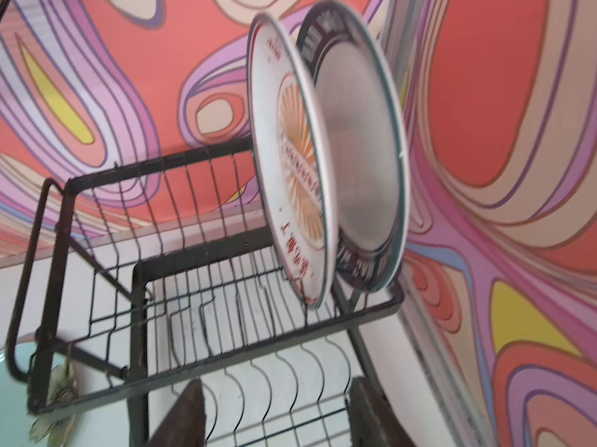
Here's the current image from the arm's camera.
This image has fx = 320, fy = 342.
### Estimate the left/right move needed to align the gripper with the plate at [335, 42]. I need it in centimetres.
3.7 centimetres to the right

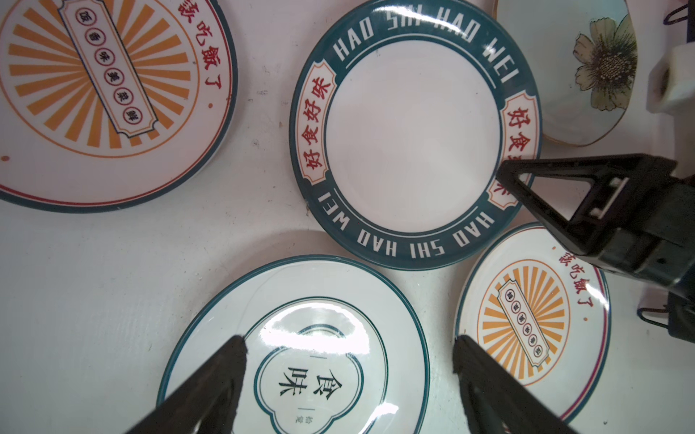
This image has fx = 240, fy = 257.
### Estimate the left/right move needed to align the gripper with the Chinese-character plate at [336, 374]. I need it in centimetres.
1.0 centimetres to the left

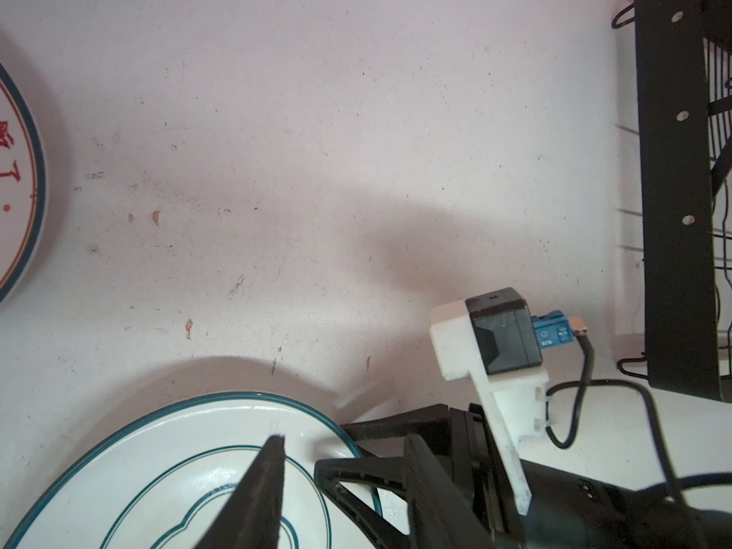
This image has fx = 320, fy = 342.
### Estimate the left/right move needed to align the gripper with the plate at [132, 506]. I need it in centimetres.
11.4 centimetres to the left

